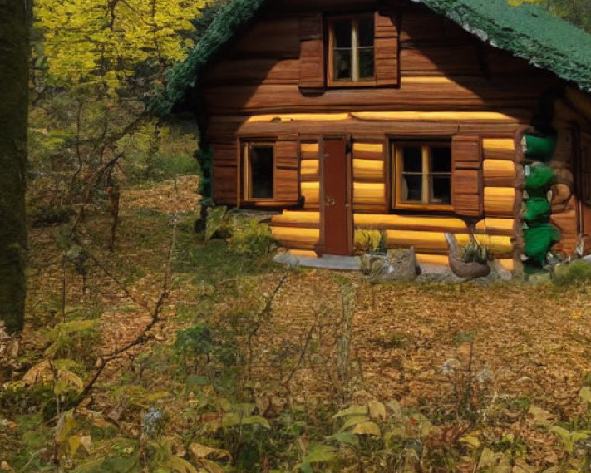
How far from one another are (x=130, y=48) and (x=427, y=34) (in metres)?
9.32

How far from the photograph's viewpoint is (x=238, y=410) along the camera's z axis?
3.74 meters

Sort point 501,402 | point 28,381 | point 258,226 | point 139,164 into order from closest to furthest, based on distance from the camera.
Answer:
point 28,381
point 501,402
point 258,226
point 139,164

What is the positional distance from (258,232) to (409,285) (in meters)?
3.48

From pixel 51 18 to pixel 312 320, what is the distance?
1205 centimetres

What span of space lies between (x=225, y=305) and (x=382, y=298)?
2626 millimetres

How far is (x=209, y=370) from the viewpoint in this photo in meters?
4.83

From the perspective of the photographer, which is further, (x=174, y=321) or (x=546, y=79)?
(x=546, y=79)

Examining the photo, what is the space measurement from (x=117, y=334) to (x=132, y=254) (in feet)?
14.7

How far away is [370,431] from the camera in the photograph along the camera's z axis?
2.76 metres

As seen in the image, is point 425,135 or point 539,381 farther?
point 425,135

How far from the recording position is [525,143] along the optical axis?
1103cm

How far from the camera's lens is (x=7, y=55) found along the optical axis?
498 centimetres

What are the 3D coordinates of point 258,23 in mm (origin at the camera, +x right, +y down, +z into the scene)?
(-759, -4321, 12719)

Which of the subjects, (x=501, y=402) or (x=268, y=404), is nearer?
(x=268, y=404)

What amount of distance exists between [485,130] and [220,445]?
8686 millimetres

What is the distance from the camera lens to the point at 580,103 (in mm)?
11859

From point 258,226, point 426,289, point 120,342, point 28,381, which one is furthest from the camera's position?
point 258,226

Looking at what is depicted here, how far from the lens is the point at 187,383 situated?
4.33m

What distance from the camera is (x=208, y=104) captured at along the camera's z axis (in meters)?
13.5

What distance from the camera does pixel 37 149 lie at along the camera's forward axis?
13736 millimetres

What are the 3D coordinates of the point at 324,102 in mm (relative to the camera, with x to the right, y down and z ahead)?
(575, -2646, 12459)

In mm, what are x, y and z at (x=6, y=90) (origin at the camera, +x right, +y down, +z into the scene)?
(-2306, -1166, 4989)
